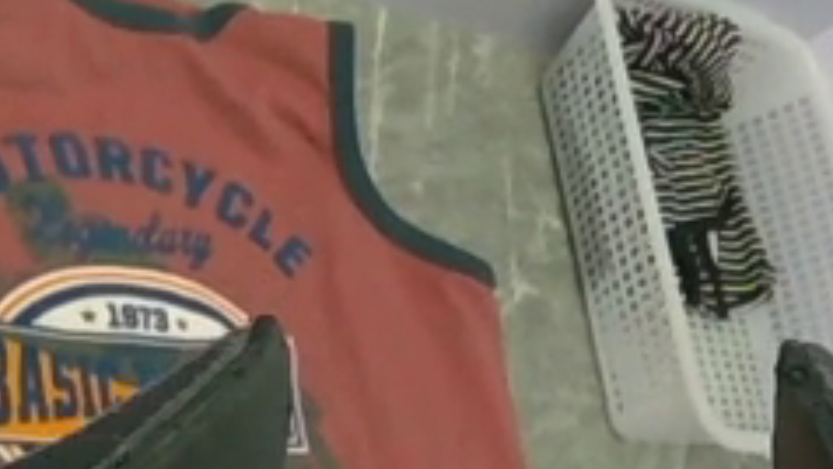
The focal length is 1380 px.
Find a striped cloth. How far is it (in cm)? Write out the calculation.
Location: (677, 50)
Opposite edges: (677, 12), (718, 317)
Size in pixels = √((718 − 677)² + (317 − 12)²) = 308 px
Real size ≈ 22.8 cm
Distance from the camera = focal length × real size ÷ size in pixels = 1380 × 22.8 ÷ 308 = 102.2 cm
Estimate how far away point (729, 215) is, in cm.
107.8
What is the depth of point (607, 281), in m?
0.911
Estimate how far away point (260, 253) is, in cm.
75.5
